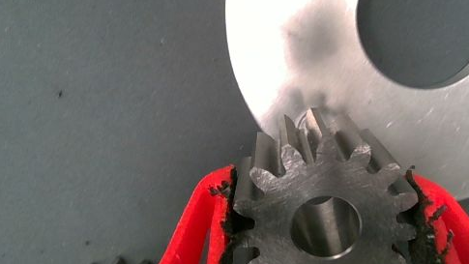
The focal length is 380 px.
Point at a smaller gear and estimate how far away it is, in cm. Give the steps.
Pixel: (324, 192)
Endpoints: (234, 202), (398, 215)
Apparent size = √((398 − 234)² + (215 − 202)²) = 165 px
True size ≈ 3.6 cm
Depth = focal length × true size ÷ apparent size = 380 × 3.6 ÷ 165 = 8.3 cm
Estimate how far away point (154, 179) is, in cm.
14.1
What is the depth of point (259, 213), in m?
0.08
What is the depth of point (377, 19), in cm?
13.5
